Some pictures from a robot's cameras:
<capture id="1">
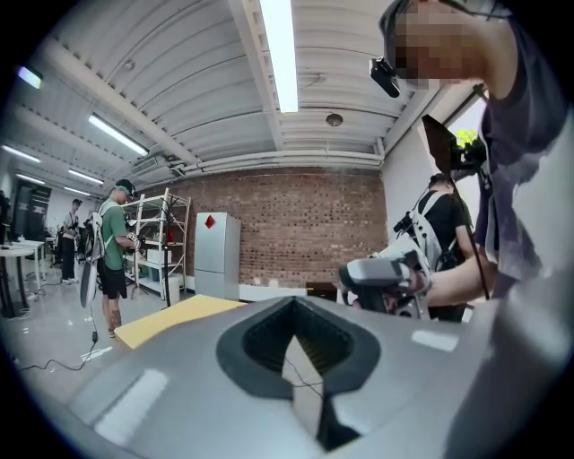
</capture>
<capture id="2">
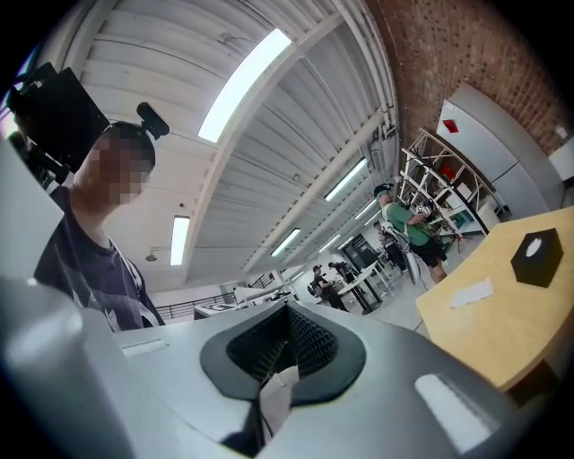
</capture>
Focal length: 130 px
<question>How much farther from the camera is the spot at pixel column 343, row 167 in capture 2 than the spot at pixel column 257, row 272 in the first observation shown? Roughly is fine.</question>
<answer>0.6 m.</answer>
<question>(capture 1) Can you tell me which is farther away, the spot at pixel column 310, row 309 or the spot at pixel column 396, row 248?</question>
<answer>The spot at pixel column 396, row 248.</answer>
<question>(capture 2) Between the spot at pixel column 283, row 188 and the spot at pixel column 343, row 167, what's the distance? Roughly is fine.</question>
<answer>Approximately 1.5 m.</answer>
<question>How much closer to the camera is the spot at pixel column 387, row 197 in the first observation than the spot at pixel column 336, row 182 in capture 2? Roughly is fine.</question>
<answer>1.0 m.</answer>
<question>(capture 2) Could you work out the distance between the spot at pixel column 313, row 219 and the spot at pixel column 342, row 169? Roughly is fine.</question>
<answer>Approximately 1.7 m.</answer>
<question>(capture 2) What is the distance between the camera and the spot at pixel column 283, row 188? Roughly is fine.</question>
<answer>Approximately 2.6 m.</answer>
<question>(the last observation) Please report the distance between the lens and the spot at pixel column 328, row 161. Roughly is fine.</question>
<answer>Approximately 2.5 m.</answer>
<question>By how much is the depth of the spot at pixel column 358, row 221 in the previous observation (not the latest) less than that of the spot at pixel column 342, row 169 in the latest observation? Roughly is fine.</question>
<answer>0.6 m.</answer>
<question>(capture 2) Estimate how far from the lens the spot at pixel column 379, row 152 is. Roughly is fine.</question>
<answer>Approximately 2.5 m.</answer>
